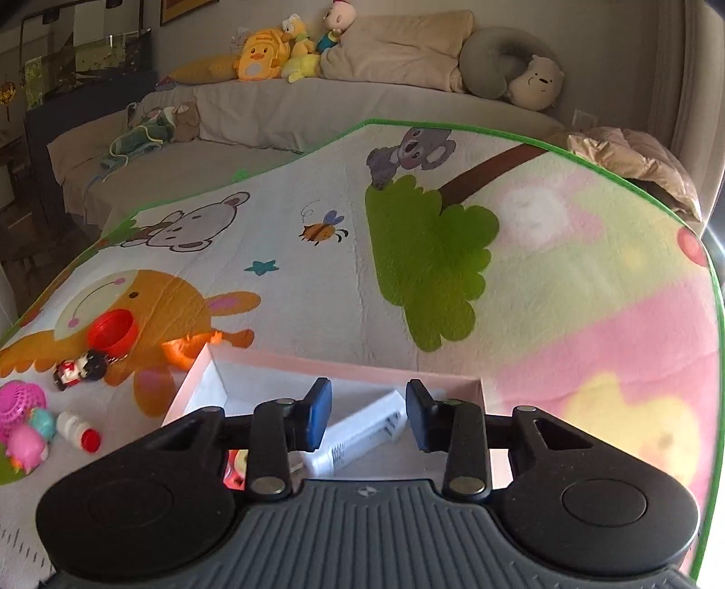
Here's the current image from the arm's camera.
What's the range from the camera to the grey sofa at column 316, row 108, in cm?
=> ~97.9 centimeters
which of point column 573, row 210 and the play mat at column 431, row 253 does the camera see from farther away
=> the play mat at column 431, row 253
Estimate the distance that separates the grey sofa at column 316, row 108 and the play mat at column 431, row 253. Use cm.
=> ~90.2 centimeters
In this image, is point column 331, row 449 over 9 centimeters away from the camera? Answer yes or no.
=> yes
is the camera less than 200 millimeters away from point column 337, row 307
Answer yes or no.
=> no
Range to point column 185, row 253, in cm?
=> ~46.3 centimeters
